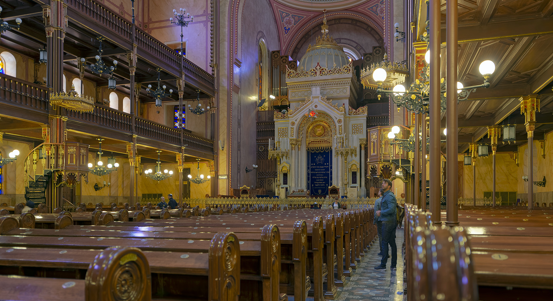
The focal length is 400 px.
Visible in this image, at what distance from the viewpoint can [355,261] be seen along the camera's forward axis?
806 cm

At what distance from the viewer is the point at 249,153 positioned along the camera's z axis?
90.3ft

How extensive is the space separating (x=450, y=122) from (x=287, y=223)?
132 inches

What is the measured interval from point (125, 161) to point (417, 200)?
20.7 metres

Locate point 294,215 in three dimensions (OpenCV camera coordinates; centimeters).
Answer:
(41, 148, 904)

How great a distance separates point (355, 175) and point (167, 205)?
1461 cm

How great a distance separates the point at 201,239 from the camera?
4046mm

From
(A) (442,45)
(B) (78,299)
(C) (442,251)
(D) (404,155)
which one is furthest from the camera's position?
(D) (404,155)

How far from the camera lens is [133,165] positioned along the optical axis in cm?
1725

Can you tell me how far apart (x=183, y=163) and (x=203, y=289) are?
21.3m

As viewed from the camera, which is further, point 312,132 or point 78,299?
point 312,132

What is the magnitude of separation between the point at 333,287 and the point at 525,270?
163 inches

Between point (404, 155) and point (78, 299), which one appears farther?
point (404, 155)

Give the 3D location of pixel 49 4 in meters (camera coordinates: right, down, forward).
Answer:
(-7.17, -4.59, 12.62)

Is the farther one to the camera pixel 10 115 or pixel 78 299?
pixel 10 115

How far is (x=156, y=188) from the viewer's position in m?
25.8

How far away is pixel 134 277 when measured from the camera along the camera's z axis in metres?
1.91

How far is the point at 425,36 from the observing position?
7.56 meters

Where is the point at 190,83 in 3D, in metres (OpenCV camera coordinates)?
(-4.61, -3.57, 21.33)

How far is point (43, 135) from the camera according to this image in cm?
1258

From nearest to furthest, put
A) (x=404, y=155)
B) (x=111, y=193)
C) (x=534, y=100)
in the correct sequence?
(x=534, y=100), (x=404, y=155), (x=111, y=193)

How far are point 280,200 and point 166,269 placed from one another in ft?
61.8

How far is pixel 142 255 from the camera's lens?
194 cm
